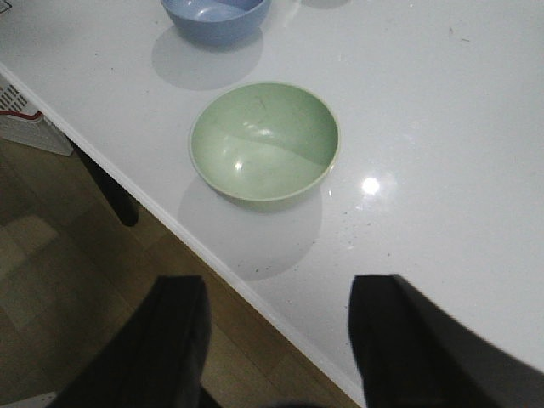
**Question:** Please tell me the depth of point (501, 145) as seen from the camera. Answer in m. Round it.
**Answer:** 0.42 m

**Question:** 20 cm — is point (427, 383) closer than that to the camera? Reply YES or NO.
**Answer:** YES

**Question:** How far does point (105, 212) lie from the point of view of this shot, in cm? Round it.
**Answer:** 129 cm

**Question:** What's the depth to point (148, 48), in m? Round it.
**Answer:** 0.52 m

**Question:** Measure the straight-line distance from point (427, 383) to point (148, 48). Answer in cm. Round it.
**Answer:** 52 cm

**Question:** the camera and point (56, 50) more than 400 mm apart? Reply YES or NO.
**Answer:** YES

